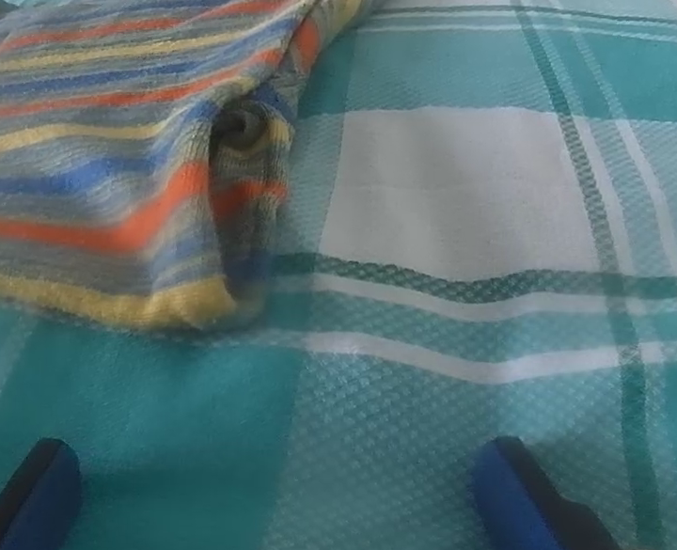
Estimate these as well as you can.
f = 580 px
- The surface at [508, 16] — depth?
- 24.0 cm
- How distant is the surface at [232, 276] from the surface at [336, 33]?
- 14.3 cm
- Depth-wise, which is further back, the surface at [232, 276] or the surface at [626, 517]?
- the surface at [232, 276]
- Which one is closer to the lens, the surface at [428, 545] or the surface at [336, 33], in this image?
- the surface at [428, 545]
